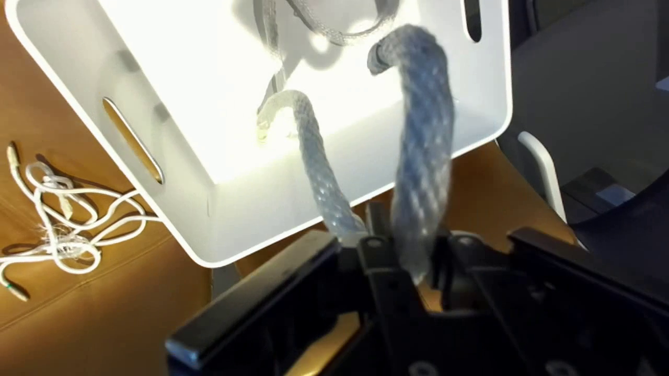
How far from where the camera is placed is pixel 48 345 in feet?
1.658

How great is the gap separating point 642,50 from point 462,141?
86.4 cm

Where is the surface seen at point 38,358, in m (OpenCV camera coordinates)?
(-0.381, 0.221, 0.496)

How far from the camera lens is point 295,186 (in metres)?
0.467

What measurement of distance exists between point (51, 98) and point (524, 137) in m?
0.773

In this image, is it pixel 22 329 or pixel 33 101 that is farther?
pixel 22 329

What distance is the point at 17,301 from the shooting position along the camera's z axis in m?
0.543

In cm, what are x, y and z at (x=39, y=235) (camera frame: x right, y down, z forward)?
(-39.7, 6.4, 51.8)

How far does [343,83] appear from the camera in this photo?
508 millimetres

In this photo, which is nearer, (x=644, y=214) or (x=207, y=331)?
(x=207, y=331)

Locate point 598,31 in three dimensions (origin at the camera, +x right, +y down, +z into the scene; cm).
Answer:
(62.7, -37.4, 91.1)

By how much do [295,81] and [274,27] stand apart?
70 millimetres

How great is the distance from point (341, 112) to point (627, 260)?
877mm

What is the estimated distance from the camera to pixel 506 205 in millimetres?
441

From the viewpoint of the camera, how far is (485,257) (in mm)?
123

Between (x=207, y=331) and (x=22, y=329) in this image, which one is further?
(x=22, y=329)

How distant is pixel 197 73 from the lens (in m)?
0.457

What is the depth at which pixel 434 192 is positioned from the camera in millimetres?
138

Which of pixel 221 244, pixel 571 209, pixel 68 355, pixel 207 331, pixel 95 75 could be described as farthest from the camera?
pixel 571 209

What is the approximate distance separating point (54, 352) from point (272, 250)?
1.013 feet

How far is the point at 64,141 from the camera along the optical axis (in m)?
0.466

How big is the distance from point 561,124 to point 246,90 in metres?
0.889

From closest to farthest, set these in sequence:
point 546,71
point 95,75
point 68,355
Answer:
point 95,75
point 68,355
point 546,71
